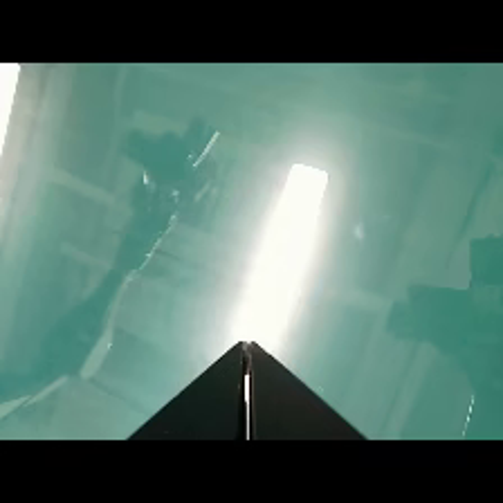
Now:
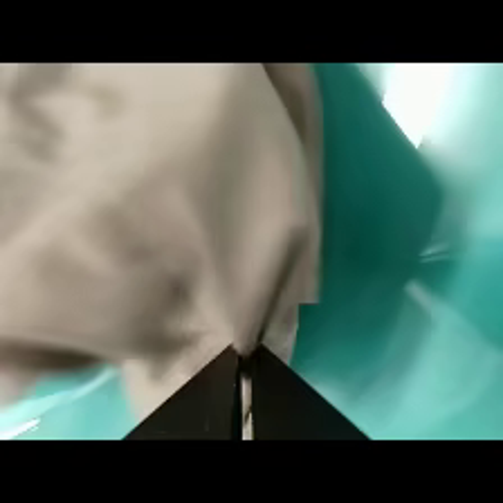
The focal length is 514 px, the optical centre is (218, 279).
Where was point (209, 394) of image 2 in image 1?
on the gripper
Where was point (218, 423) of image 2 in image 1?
on the gripper
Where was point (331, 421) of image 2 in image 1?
on the gripper
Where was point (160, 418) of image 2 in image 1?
on the gripper
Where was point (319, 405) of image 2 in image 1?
on the gripper
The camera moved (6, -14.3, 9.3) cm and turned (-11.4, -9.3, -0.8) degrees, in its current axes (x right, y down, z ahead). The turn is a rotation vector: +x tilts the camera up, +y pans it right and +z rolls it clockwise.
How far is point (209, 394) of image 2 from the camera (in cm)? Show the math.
In image 1: it moves with the camera, so can't triangulate
Depth by eye ≈ 12.5 cm
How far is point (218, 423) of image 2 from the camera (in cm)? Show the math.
In image 1: it moves with the camera, so can't triangulate
Depth by eye ≈ 11.0 cm
